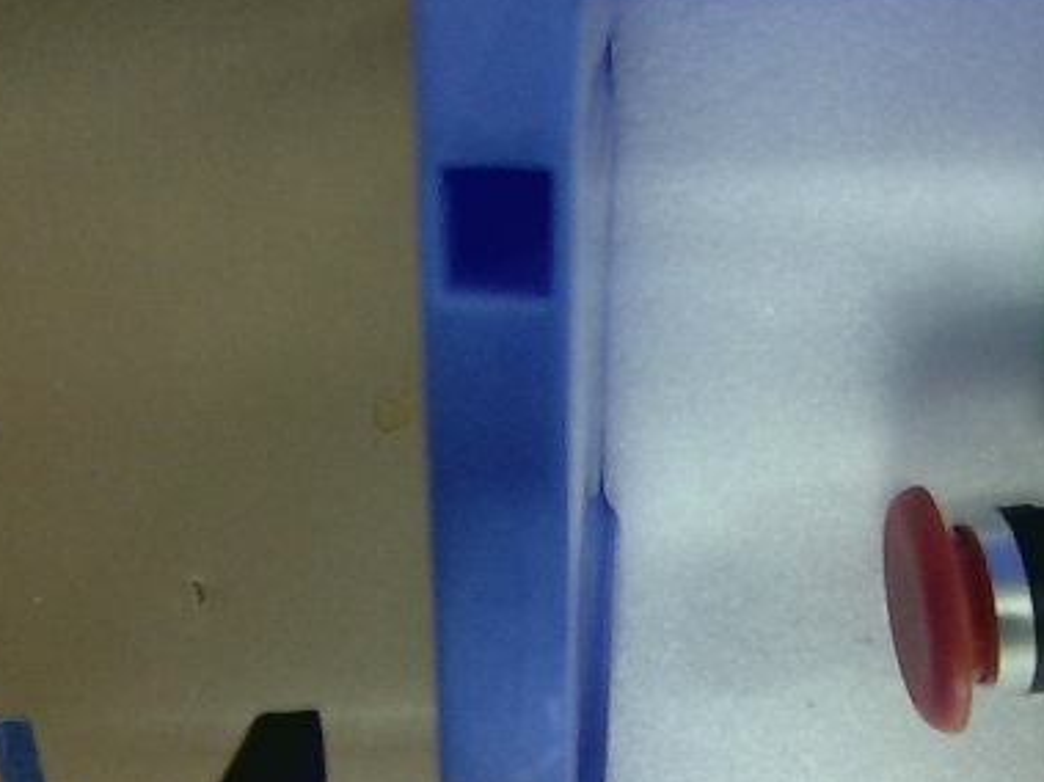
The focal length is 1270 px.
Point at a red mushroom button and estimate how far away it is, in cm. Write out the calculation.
Pixel: (946, 612)
Edges: (907, 488), (966, 723)
Size in pixels = √((966 - 907)² + (723 - 488)²) = 242 px
True size ≈ 3.6 cm
Depth = focal length · true size / size in pixels = 1270 · 3.6 / 242 = 18.9 cm
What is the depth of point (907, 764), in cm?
24.0
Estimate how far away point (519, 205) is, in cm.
9.4
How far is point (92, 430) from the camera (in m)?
0.253
